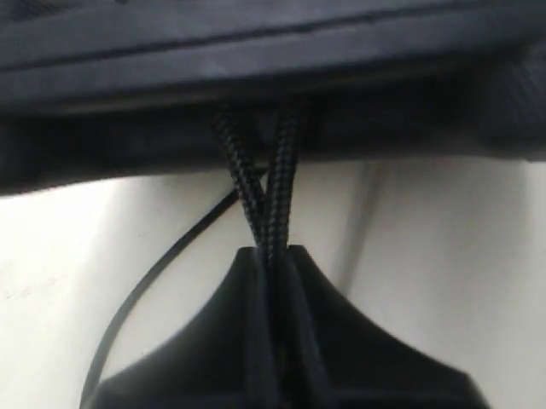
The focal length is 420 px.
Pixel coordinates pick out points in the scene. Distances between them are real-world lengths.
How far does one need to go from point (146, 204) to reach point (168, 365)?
0.257 metres

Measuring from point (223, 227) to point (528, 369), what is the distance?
0.190m

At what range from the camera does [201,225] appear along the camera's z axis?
0.941ft

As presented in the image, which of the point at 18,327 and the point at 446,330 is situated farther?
the point at 18,327

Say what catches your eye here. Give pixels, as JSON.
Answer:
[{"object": "black cord", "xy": [271, 192]}, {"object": "black case", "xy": [257, 51]}]

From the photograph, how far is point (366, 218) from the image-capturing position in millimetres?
264

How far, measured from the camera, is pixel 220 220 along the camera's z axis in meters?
0.288

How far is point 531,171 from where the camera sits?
257 mm

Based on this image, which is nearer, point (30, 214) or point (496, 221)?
point (496, 221)

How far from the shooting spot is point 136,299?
0.281 m

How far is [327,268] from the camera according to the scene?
258 mm

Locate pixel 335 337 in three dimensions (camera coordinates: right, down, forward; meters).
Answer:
(0.011, 0.026, 0.071)

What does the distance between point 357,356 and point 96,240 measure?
28.2cm

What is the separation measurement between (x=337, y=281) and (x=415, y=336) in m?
0.051

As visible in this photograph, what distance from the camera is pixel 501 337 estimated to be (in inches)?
8.92

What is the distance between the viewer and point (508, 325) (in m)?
0.228

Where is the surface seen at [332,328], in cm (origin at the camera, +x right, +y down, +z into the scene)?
(1.1, 2.5, 7.5)
